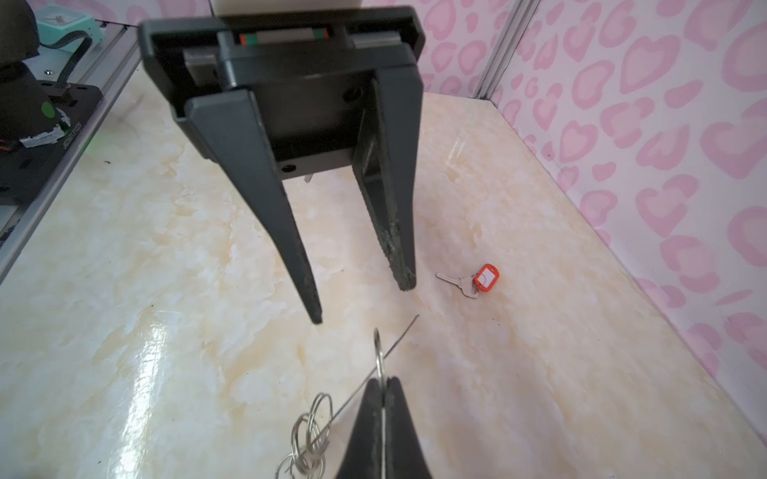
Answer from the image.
Question: which way to slide the silver key at (464, 283) so it lines up with the gripper, left or right in the photo?
Answer: left

Question: Looking at this image, if the gripper moves 0.3 metres forward, will the fingertips stop short of the silver key at (464, 283)? Yes or no?
Answer: no

Question: Could you check whether the orange-tagged key at (488, 275) is right or left of the gripper in this image?
Answer: right

